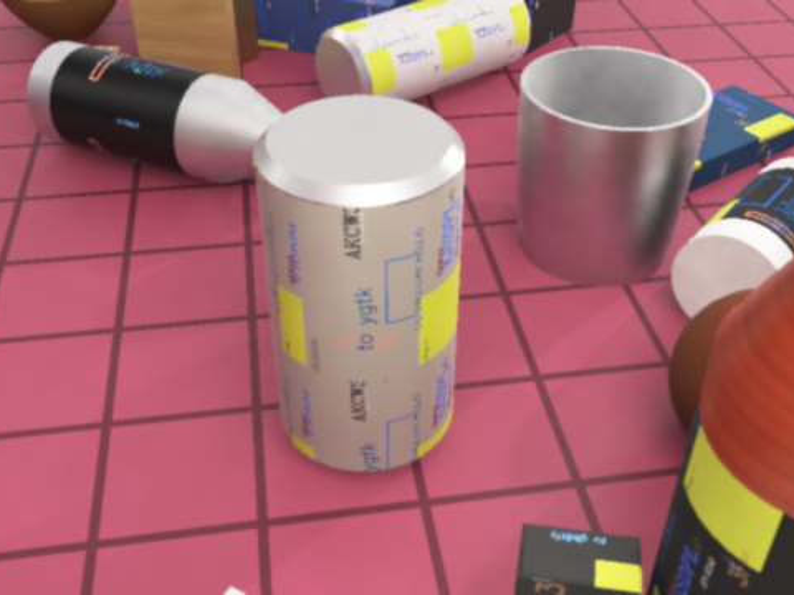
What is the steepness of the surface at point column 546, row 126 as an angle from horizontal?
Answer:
Approx. 89 degrees
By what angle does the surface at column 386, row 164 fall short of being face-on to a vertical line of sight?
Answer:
Approx. 0 degrees
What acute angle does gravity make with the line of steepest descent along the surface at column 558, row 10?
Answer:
Approx. 0 degrees
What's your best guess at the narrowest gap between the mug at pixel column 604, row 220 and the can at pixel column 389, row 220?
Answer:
Approx. 8.5 cm
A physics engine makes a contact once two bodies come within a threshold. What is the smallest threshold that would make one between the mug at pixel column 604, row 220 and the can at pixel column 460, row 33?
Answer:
Approx. 8.4 cm
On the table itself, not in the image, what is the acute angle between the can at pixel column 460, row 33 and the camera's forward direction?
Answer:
Approx. 51 degrees
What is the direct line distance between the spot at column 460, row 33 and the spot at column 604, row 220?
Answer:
Approx. 20.2 cm
